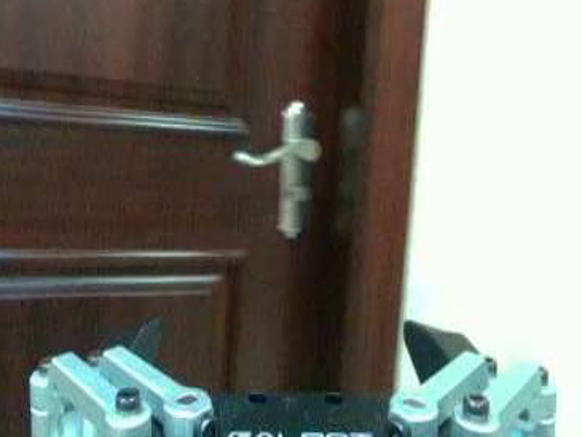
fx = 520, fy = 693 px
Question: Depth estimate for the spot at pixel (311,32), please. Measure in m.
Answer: 0.746m

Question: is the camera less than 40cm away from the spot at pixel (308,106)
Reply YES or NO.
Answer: NO

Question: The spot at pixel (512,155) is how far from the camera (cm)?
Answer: 79.6cm

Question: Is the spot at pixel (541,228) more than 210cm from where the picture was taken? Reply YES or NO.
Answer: NO

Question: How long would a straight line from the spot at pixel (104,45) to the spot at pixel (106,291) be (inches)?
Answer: 9.6in

